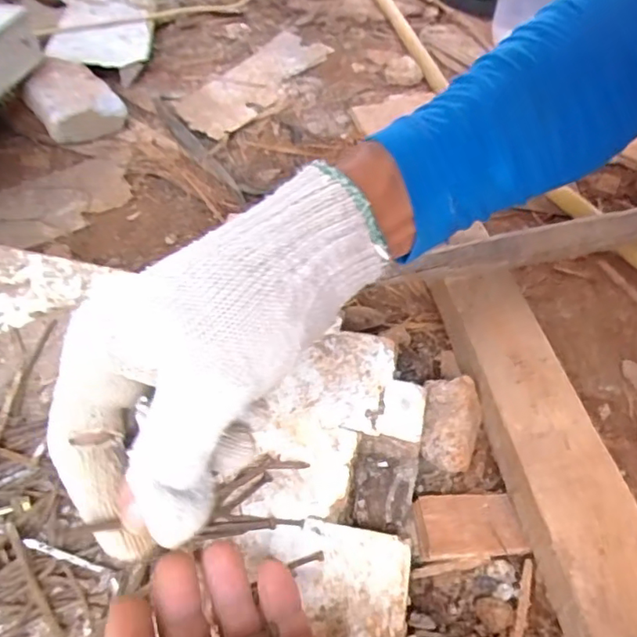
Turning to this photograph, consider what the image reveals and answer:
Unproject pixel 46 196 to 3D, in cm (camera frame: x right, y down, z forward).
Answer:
(-25.9, -11.7, 53.3)

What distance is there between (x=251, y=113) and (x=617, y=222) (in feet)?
1.320

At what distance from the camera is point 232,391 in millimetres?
200

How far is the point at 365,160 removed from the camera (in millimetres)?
233

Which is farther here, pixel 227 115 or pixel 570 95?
pixel 227 115

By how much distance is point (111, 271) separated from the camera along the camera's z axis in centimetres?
40.5

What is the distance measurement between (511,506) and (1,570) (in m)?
0.278

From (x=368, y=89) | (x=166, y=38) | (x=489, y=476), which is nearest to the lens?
(x=489, y=476)

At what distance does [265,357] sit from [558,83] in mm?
191

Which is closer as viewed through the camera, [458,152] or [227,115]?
[458,152]

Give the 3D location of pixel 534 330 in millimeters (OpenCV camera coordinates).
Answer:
(152, 9, 395)

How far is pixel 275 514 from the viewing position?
301 millimetres

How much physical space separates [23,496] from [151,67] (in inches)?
22.76

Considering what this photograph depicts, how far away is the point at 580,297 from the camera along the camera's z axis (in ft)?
1.514

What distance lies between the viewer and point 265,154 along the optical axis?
1.983ft

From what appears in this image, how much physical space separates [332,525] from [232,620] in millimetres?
82

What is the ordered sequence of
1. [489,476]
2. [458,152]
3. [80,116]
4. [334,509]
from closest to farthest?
[458,152]
[334,509]
[489,476]
[80,116]

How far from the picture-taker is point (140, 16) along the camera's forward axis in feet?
2.577

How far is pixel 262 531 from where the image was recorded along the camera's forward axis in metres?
0.292

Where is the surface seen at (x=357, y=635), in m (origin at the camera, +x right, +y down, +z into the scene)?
(0.018, 0.150, 0.265)

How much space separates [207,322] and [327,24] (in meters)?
0.740

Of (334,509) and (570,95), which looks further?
(334,509)

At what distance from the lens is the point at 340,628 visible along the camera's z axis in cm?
26.2
